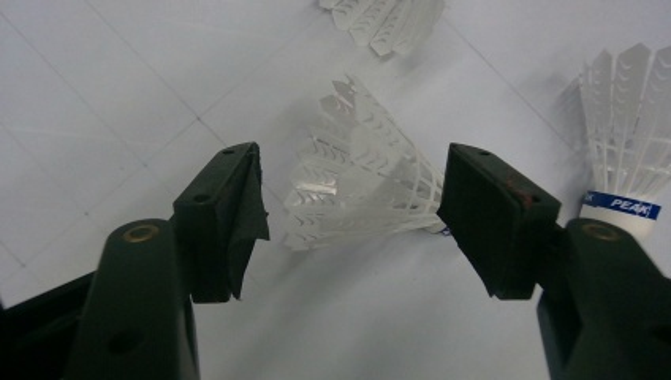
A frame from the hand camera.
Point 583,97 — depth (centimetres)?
15.8 cm from the camera.
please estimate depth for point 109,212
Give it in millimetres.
Looks like 141 mm.
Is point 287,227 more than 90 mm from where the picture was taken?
yes
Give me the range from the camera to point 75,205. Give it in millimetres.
About 140 mm.
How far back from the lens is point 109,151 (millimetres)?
The depth is 144 mm.
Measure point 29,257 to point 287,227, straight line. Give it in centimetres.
Close to 10.2 cm.
